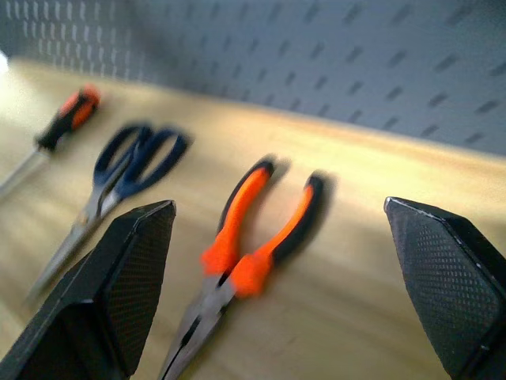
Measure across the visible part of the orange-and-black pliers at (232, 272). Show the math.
True span: about 4.1 cm
Endpoints: (202, 255), (261, 290)
Apparent span = sqrt((261 - 202)^2 + (290 - 255)^2) = 69 px
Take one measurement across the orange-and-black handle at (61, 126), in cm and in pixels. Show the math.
True span: about 8.9 cm
Endpoints: (41, 149), (96, 89)
Apparent span = sqrt((96 - 41)^2 + (149 - 89)^2) = 81 px
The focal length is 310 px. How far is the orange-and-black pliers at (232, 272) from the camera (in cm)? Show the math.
Depth = focal length * true span / apparent span = 310 * 4.1 / 69 = 18.4 cm
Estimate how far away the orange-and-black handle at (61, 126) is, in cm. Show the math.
Depth = focal length * true span / apparent span = 310 * 8.9 / 81 = 34.1 cm
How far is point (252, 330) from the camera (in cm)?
16.9
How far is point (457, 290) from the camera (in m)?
0.07
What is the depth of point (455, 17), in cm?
15.0
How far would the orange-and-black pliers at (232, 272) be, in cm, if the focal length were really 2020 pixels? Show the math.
Depth = focal length * true span / apparent span = 2020 * 4.1 / 69 = 120.0 cm
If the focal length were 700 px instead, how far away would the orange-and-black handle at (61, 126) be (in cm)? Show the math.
Depth = focal length * true span / apparent span = 700 * 8.9 / 81 = 76.9 cm
